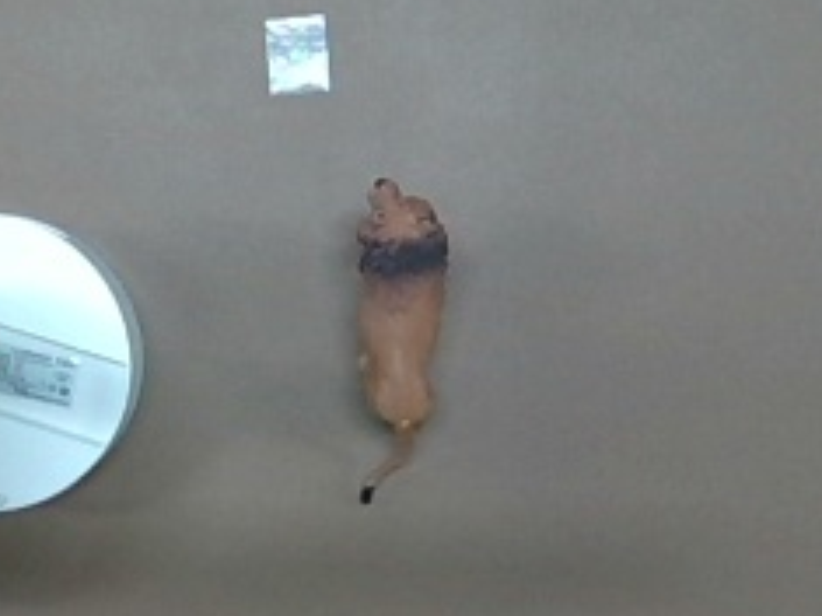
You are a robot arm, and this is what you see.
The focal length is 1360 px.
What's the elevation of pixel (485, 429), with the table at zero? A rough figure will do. It's 0 mm up.
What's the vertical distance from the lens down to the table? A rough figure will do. The camera is at 557 mm.
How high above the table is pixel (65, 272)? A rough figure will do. Its height is 32 mm.
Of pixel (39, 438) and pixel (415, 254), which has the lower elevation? Pixel (39, 438) is lower.
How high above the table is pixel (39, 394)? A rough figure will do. Its height is 25 mm.
